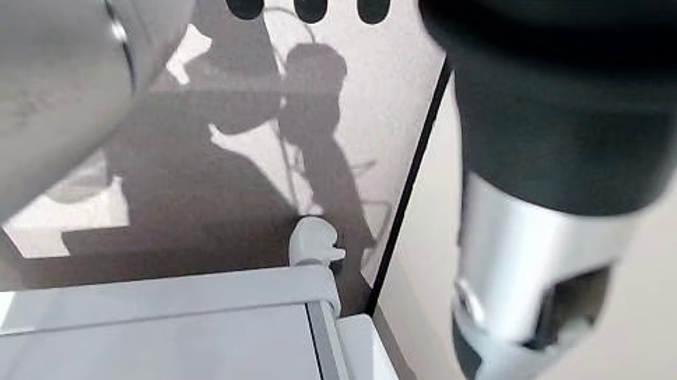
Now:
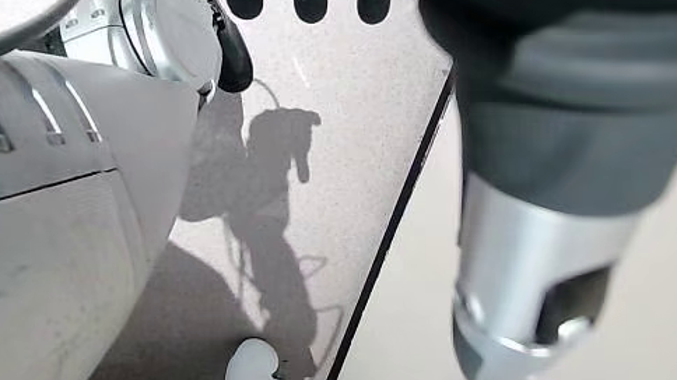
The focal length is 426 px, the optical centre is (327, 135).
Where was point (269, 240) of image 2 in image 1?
[314, 119]
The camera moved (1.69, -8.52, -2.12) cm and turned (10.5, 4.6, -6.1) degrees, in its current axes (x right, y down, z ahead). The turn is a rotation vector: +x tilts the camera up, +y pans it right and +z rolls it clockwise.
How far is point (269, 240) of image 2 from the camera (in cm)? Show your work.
Same point in image 1: (314, 119)
Lens distortion: small
Without the rotation = (314, 119) rotated by (-10.5, -4.6, 6.1) degrees = (277, 194)
Disparity in y = 194 - 240 = -46 px
Pixels from centre = 194 - 135 = 59 px
Depth = (focal length × move down - pixels from centre × move ahead) / disparity = (426 × (-8.52) - 59 × (-2.12)) / (-46) = (-3629.52 - (-125.08)) / (-46) = -3504.44 / (-46) = 76.2 cm
